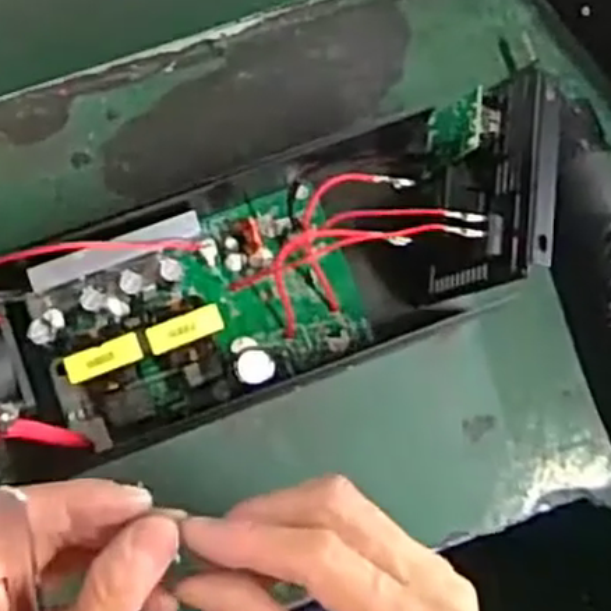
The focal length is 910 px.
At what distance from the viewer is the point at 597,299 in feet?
1.51

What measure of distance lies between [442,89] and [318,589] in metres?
0.29

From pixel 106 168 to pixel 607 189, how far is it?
24.9cm

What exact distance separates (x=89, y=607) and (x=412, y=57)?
331mm

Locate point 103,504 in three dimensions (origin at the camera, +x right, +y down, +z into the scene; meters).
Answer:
(-0.068, 0.066, 0.303)

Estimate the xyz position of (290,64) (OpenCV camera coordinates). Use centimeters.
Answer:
(-0.8, -12.8, 48.0)

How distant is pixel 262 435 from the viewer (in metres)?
0.44

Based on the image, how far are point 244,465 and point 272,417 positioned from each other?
1.01 inches

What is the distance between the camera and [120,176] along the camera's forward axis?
0.46 m

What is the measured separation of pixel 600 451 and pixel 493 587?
0.83m

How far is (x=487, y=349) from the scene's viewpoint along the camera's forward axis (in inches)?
18.28

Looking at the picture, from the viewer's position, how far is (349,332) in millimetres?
449

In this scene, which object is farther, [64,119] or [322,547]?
[64,119]

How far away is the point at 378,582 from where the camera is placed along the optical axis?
30.0 cm

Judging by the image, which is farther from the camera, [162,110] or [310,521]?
[162,110]

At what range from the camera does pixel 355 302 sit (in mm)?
454

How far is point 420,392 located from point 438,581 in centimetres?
15.2

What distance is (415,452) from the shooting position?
1.497 feet

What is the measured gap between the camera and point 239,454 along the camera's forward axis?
0.43 meters

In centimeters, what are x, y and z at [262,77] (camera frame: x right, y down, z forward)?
(-2.3, -12.2, 47.9)
